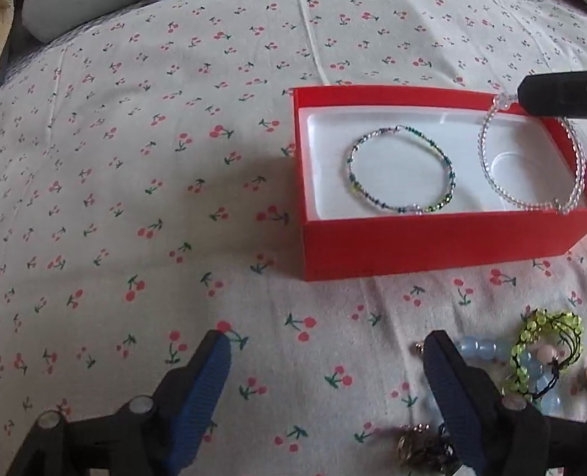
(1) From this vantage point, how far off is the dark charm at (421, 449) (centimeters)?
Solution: Approximately 12 cm.
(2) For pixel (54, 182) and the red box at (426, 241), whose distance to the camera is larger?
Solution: Pixel (54, 182) is further away.
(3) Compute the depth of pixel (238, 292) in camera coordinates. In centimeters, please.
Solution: It's 17 cm away.
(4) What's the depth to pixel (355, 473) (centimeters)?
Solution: Its depth is about 12 cm.
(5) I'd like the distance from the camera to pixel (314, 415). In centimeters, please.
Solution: Approximately 14 cm.
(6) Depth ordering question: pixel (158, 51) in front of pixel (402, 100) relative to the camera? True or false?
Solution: False
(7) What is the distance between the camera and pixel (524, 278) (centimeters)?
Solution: Close to 17 cm.
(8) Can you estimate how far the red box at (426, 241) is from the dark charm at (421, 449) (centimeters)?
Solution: About 10 cm apart.
